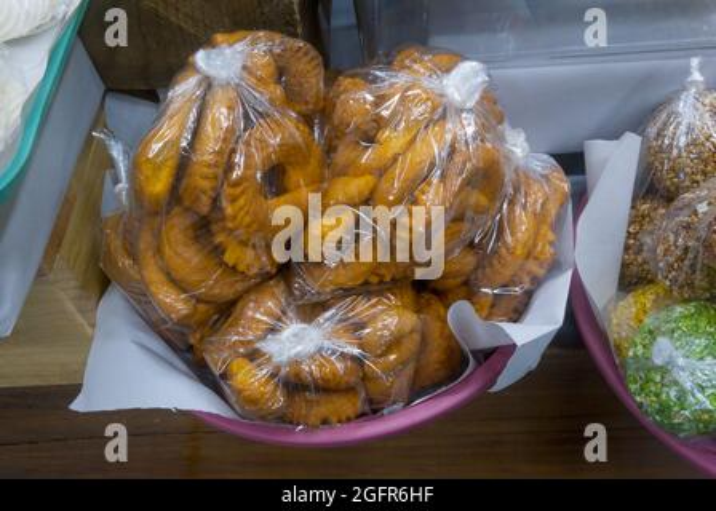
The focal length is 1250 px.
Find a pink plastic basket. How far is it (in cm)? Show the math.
Location: (371, 423)
Edge pixels: (205, 420), (509, 360)
Size in pixels = sqrt((509 - 205)^2 + (420 - 360)^2) = 310 px
Actual size: about 22.3 cm
Distance = focal length * actual size / size in pixels = 1250 * 22.3 / 310 = 89.9 cm
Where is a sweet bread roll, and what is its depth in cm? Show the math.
Location: (168, 142)
Edge pixels: (143, 208), (194, 69)
Size in pixels = sqrt((194 - 143)^2 + (208 - 69)^2) = 148 px
Actual size: about 10.4 cm
Distance = focal length * actual size / size in pixels = 1250 * 10.4 / 148 = 87.8 cm
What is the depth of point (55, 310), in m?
0.987
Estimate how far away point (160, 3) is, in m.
0.948
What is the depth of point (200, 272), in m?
0.892
